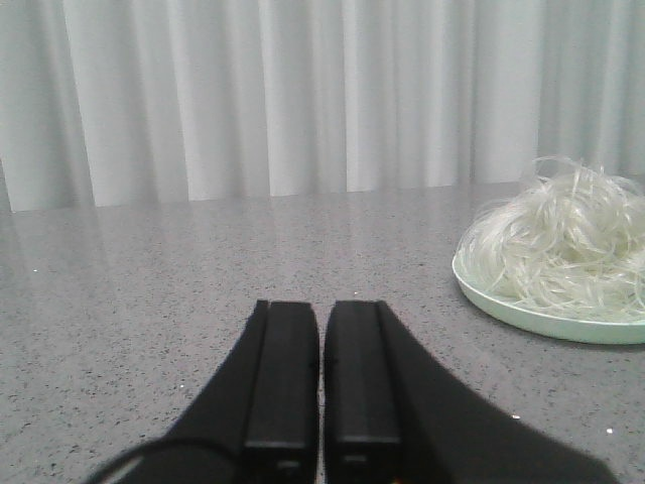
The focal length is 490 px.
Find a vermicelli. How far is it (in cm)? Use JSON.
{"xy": [564, 242], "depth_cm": 35.3}
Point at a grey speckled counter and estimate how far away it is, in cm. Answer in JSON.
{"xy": [202, 282], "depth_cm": 46.8}
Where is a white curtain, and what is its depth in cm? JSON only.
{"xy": [252, 91], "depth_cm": 77.1}
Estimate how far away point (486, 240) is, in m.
0.392
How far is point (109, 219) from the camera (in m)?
0.734
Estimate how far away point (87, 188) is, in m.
0.827
